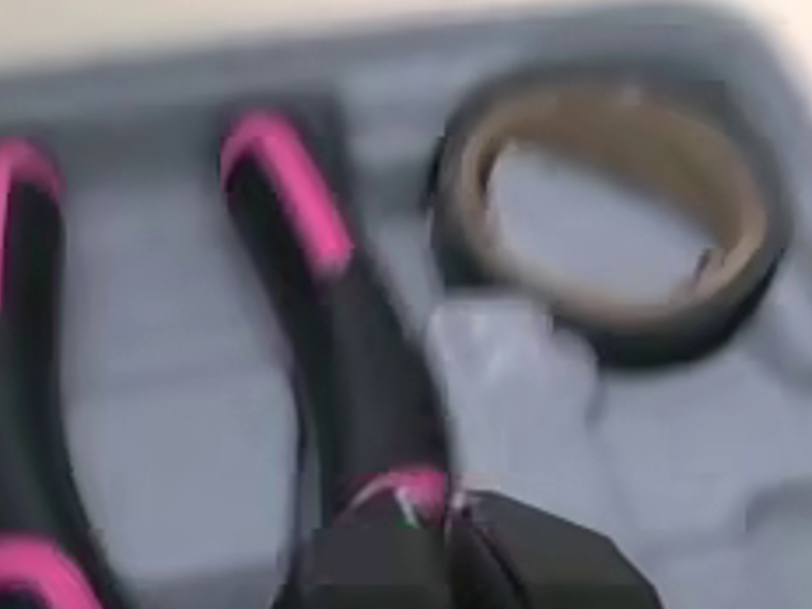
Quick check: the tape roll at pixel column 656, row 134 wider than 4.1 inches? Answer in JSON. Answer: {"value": false}
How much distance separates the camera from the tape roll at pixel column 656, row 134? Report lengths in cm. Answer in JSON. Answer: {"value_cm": 18}
